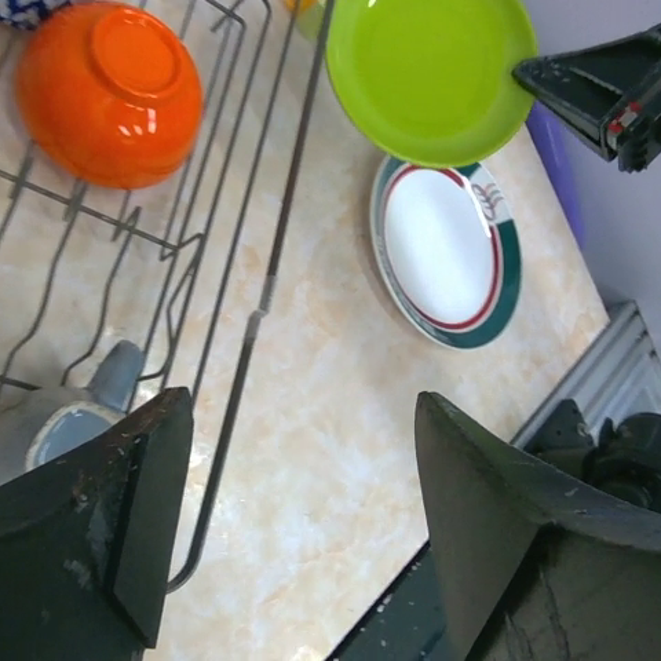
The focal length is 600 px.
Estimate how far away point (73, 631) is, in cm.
7.5
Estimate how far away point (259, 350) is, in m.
0.433
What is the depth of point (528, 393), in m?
0.611
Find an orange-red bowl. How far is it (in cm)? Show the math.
Position in the image: (108, 81)
Edges: (50, 156), (173, 33)
Size in pixels = sqrt((173 - 50)^2 + (156 - 33)^2) = 174 px
Actual size ≈ 9.8 cm
Distance from the camera = focal length * actual size / size in pixels = 600 * 9.8 / 174 = 33.8 cm
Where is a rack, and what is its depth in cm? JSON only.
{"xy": [68, 267], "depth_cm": 36.3}
